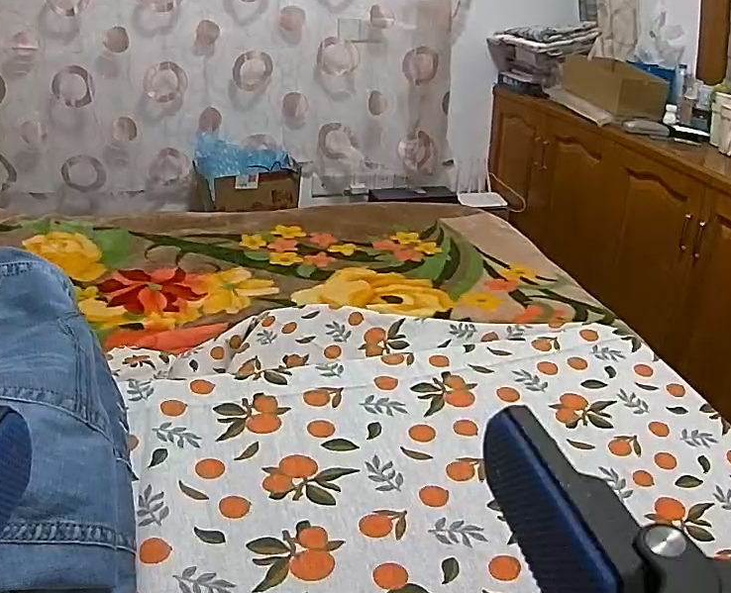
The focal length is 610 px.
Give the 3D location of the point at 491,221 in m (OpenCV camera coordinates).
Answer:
(0.339, -0.194, 1.606)

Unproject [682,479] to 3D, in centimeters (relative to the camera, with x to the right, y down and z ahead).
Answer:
(24.7, 14.1, 41.1)

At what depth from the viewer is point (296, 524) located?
36.7 centimetres

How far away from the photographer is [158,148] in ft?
6.406

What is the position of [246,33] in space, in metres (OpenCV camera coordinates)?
(-0.376, -0.871, 1.876)

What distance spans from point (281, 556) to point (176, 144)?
6.065 feet

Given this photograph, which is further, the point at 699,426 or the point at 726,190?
the point at 726,190

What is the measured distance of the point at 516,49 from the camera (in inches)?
82.57

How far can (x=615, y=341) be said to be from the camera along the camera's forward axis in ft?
1.894

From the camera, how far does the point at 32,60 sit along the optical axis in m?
1.693

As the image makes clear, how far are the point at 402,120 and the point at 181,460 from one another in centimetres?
193.0

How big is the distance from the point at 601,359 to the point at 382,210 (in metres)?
1.083

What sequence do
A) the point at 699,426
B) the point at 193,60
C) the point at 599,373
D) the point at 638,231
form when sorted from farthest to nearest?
the point at 193,60
the point at 638,231
the point at 599,373
the point at 699,426

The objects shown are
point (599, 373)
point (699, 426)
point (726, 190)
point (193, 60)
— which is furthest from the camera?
point (193, 60)

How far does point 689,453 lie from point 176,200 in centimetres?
190.7

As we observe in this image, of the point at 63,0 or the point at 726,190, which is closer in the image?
the point at 726,190

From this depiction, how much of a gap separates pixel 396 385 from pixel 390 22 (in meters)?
1.806

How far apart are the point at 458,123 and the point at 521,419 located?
2.253m

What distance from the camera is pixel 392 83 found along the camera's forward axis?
6.864 ft

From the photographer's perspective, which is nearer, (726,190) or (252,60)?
(726,190)

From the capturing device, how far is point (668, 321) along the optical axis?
1517mm

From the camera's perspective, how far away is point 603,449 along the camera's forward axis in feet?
1.457

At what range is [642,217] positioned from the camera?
1.590 m
